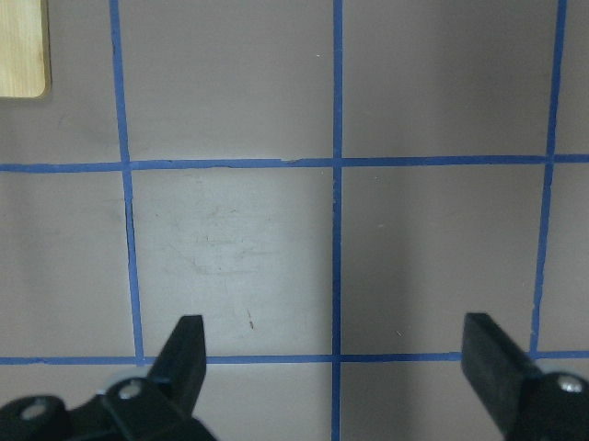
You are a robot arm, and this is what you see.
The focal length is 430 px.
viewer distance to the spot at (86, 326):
518mm
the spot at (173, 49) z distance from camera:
465mm
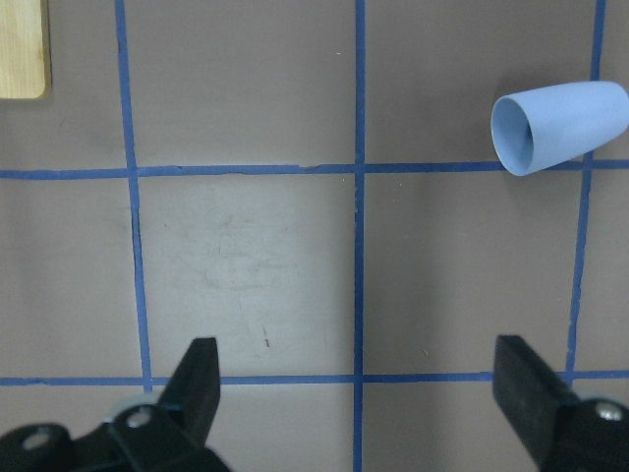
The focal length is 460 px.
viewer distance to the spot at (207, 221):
492mm
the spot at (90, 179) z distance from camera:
484mm
